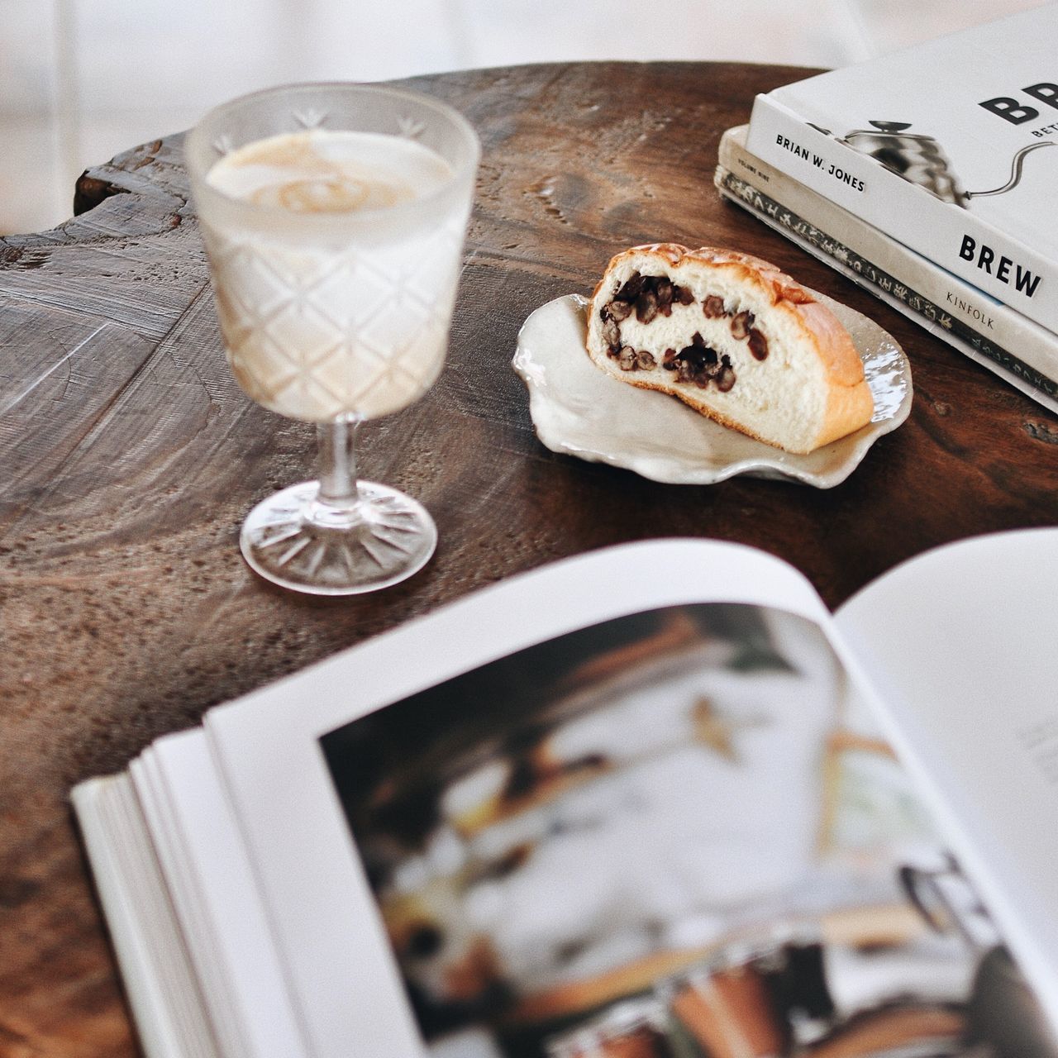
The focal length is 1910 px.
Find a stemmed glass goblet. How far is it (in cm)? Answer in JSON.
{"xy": [333, 299], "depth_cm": 50.7}
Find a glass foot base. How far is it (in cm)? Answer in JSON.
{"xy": [339, 540], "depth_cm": 57.3}
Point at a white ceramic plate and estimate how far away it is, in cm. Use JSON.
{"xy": [679, 427], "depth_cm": 64.0}
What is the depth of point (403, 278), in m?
0.512
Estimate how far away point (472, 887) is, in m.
0.468
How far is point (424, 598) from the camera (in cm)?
56.3
